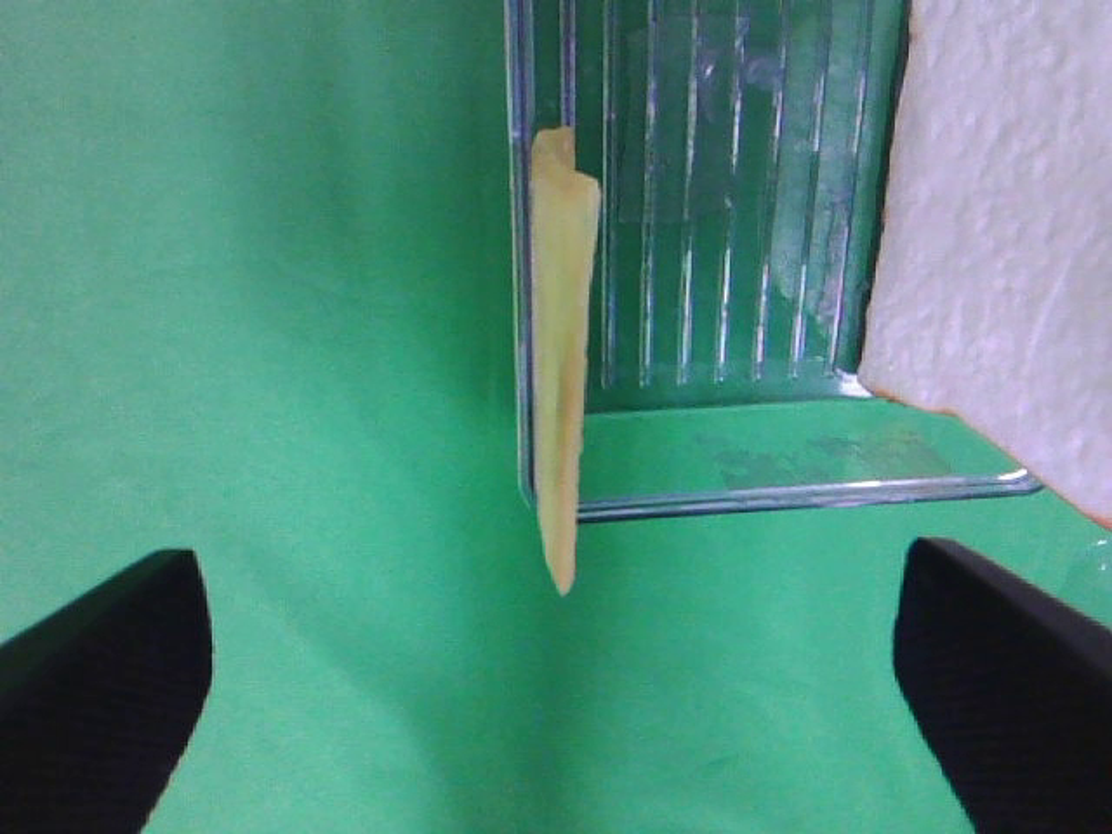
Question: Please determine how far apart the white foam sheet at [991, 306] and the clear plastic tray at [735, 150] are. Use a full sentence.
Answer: The white foam sheet at [991, 306] and the clear plastic tray at [735, 150] are 75 mm apart.

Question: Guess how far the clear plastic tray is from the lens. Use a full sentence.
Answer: Along the camera's viewing axis, the clear plastic tray is 228 mm out.

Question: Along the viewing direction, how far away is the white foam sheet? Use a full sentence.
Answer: From the lens, the white foam sheet is about 197 mm away.

